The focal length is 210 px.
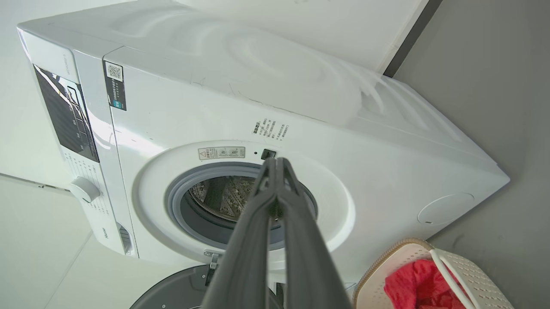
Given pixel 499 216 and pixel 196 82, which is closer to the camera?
pixel 196 82

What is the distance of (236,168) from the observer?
1.261 feet

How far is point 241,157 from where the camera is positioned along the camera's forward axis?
369 millimetres

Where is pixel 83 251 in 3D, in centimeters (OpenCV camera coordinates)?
(-105.8, 56.0, 112.7)

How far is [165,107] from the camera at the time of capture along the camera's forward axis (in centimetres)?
28.7

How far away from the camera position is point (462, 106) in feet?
1.760

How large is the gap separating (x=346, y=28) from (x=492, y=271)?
0.782 metres

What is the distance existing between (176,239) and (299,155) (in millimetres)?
426

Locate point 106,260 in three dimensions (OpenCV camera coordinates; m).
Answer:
(-0.906, 0.593, 1.109)

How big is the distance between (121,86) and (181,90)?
79 millimetres

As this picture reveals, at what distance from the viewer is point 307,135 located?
313mm

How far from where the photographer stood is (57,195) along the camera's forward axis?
4.023 feet

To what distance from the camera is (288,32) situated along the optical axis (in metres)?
0.757

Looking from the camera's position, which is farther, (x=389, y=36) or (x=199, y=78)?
(x=389, y=36)

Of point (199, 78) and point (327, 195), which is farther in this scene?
point (327, 195)

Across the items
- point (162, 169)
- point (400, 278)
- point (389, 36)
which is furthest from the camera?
point (389, 36)

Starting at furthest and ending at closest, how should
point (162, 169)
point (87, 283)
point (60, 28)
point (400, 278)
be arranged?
point (87, 283), point (400, 278), point (162, 169), point (60, 28)

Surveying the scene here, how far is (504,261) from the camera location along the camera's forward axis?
1.229ft

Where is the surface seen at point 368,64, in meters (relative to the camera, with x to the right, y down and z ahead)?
(0.375, -0.343, 0.821)

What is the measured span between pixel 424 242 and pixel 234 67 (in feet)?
1.556

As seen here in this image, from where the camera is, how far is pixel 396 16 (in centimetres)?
71.0

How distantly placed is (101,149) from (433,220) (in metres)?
0.663

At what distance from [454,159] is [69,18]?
646 mm
